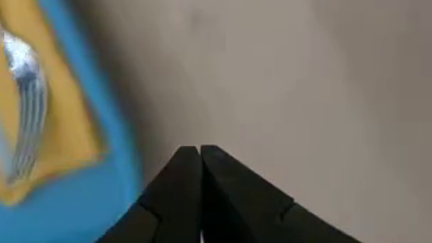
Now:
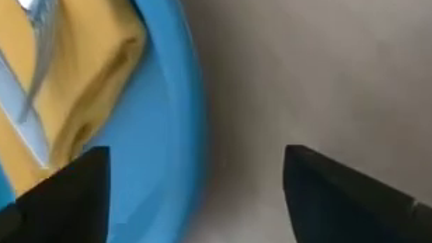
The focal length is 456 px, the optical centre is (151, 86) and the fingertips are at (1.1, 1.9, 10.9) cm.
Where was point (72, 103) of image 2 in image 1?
[53, 169]
